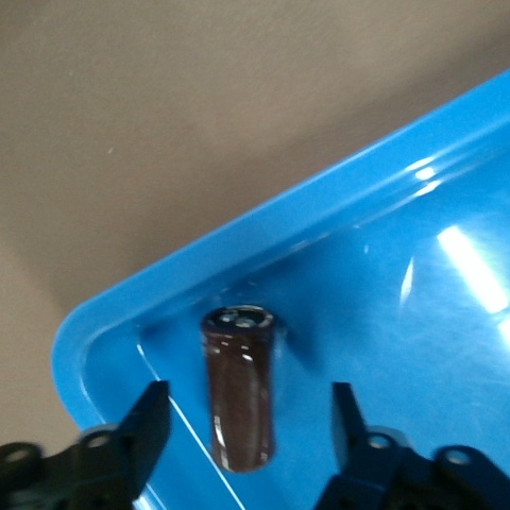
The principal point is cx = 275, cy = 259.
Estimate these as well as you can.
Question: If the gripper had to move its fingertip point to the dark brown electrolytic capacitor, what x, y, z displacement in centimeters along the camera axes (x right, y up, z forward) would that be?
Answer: (-0.3, 3.6, -1.4)

